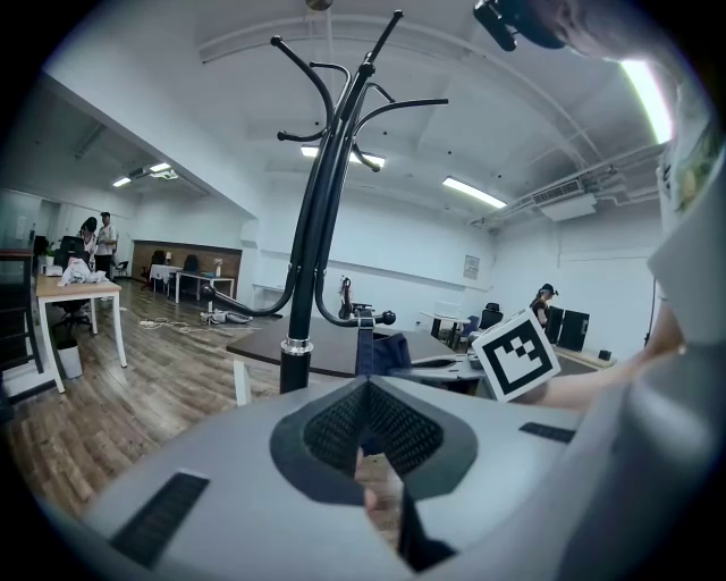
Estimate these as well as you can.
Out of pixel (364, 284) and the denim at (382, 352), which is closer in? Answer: The denim at (382, 352).
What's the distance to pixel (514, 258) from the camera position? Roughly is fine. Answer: 307 centimeters.
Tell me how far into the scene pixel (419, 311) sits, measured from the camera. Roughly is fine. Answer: 362 centimeters.
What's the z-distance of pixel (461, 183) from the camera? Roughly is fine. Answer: 211 centimeters.
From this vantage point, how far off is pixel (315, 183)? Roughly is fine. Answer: 23 centimeters.
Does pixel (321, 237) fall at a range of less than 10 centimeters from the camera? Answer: No.
